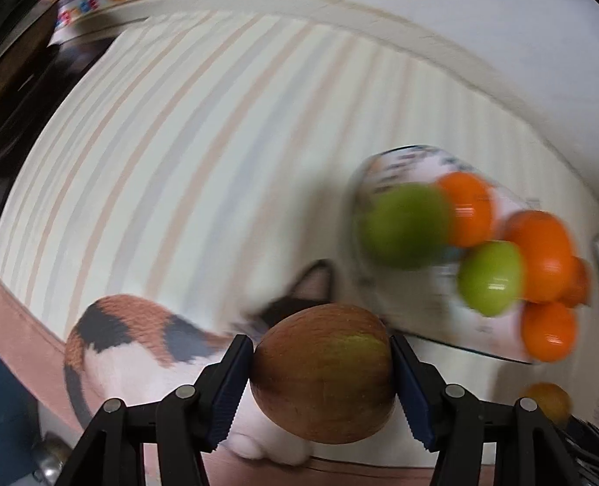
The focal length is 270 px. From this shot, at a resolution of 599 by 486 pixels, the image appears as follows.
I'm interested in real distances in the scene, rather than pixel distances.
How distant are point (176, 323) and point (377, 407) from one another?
0.157 m

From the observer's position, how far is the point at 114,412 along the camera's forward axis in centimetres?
5.5

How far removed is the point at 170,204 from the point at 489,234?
0.849 feet

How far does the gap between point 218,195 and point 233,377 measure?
0.524 feet

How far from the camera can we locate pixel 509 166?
257mm

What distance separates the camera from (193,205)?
206 millimetres

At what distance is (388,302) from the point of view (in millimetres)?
179

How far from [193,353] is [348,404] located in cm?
13.7

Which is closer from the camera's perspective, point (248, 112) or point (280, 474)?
point (280, 474)

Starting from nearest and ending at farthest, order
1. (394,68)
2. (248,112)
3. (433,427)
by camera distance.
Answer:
1. (433,427)
2. (248,112)
3. (394,68)

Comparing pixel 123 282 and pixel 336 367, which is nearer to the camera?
pixel 336 367

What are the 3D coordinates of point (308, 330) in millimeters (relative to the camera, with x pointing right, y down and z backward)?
(3, 33, -99)

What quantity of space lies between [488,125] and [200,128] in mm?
355

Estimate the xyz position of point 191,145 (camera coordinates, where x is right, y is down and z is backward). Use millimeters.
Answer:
(-100, -91, -221)

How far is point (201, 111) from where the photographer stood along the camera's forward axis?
232 mm

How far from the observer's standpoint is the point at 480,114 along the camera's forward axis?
27.6cm

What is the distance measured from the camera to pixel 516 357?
0.167 metres

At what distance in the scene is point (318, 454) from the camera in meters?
0.161

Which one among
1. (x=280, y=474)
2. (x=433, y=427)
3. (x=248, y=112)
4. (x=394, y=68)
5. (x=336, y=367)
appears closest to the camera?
(x=433, y=427)

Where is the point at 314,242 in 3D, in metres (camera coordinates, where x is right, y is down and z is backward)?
(0.011, -0.001, -0.206)

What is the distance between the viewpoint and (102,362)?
0.537ft

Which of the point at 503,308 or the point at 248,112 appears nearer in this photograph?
the point at 503,308

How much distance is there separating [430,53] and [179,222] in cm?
38.3
